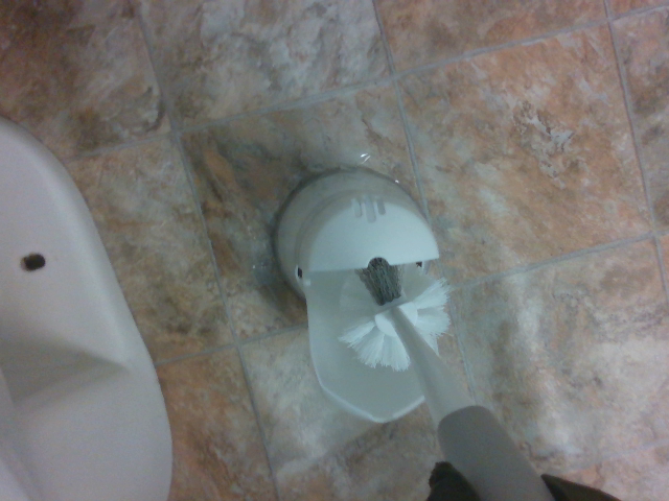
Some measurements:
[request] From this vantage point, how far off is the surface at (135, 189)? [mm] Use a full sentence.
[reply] The distance between the lens and the surface at (135, 189) is 561 mm.
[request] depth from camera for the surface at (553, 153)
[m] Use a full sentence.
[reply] The distance from the camera to the surface at (553, 153) is 0.575 m.
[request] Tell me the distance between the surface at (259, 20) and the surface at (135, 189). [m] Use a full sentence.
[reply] The surface at (259, 20) and the surface at (135, 189) sit about 0.183 m from each other.
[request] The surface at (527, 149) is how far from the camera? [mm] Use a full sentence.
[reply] From where the picture was taken, the surface at (527, 149) is about 573 mm away.
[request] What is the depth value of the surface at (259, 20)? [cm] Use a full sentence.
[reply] The distance from the camera to the surface at (259, 20) is 55.1 cm.
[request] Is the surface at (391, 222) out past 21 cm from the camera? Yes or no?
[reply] yes
